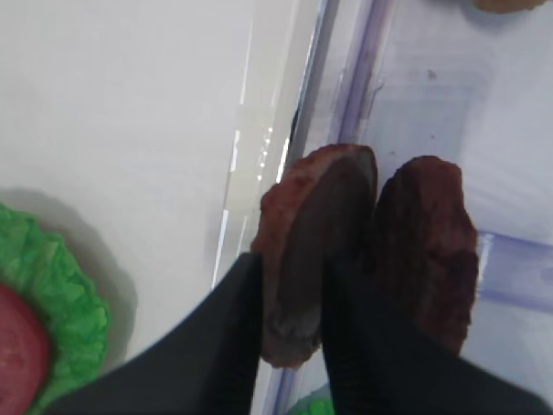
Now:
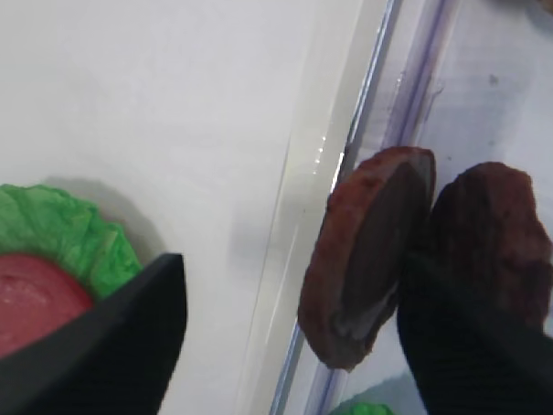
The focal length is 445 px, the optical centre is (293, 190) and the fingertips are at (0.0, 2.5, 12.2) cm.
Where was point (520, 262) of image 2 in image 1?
[445, 253]
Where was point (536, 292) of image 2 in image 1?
[461, 281]
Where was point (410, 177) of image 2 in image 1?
[347, 174]
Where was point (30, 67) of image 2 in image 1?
out of view
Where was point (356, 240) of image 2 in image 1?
[287, 239]
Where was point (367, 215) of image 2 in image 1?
[299, 214]
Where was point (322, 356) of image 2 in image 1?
[264, 355]
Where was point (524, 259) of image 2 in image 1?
[449, 249]
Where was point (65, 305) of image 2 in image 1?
[5, 320]
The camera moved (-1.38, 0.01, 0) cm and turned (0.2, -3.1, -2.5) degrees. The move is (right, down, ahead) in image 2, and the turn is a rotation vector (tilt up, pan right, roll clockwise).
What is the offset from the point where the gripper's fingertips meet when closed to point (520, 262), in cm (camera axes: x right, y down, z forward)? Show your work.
In image 1: (445, 253)
Lens distortion: small
With the camera's turn undone = (445, 253) rotated by (-0.2, 3.1, 2.5) degrees = (469, 263)
Parallax in x = 469 - 520 = -51 px
Pixels from centre = 469 - 293 = 176 px
Depth = (focal length × move right - pixels from centre × move ahead) / parallax = (445 × (-1.38) - 176 × 0) / (-51) = (-614.1 - 0) / (-51) = -614.1 / (-51) = 12.0 cm
Right of the camera = (x - centre x) × depth / focal length = (520 - 293) × 12.0 / 445 = 6.1 cm
Down from the camera = (y - centre y) × depth / focal length = (262 - 190) × 12.0 / 445 = 1.9 cm
From the fingertips = (right, down, depth) - fingertips = (6.1, 1.9, 12.0) - (0.0, 2.5, 12.2) = (6.1, -0.6, -0.2) cm
Would closing now pinch that exact spot? no
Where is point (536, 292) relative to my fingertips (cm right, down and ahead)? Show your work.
In image 1: (461, 281)
Lens distortion: small
With the camera's turn undone = (461, 281) rotated by (-0.2, 3.1, 2.5) degrees = (485, 293)
Parallax in x = 485 - 536 = -51 px
Pixels from centre = 485 - 293 = 192 px
Depth = (focal length × move right - pixels from centre × move ahead) / parallax = (445 × (-1.38) - 192 × 0) / (-51) = (-614.1 - 0) / (-51) = -614.1 / (-51) = 12.0 cm
Right of the camera = (x - centre x) × depth / focal length = (536 - 293) × 12.0 / 445 = 6.6 cm
Down from the camera = (y - centre y) × depth / focal length = (292 - 190) × 12.0 / 445 = 2.8 cm
From the fingertips = (right, down, depth) - fingertips = (6.6, 2.8, 12.0) - (0.0, 2.5, 12.2) = (6.6, 0.3, -0.2) cm
Would closing now pinch that exact spot? no
